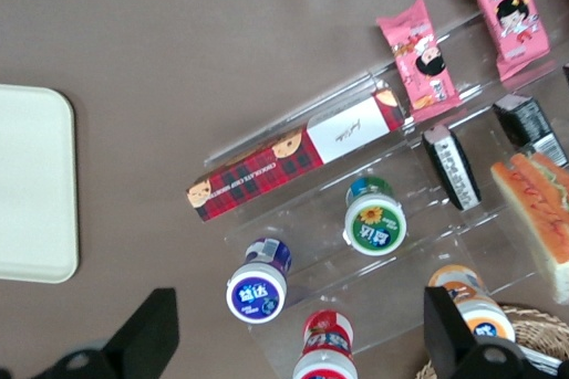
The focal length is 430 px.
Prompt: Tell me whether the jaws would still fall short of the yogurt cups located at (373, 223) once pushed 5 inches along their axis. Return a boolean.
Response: True

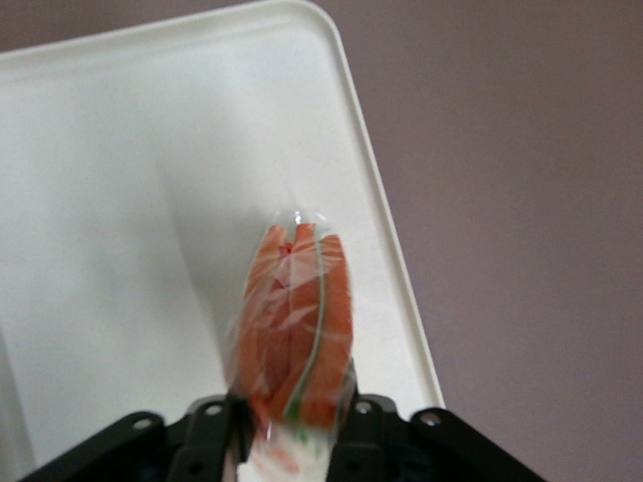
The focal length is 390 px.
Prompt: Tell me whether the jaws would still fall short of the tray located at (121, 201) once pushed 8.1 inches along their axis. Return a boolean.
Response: False

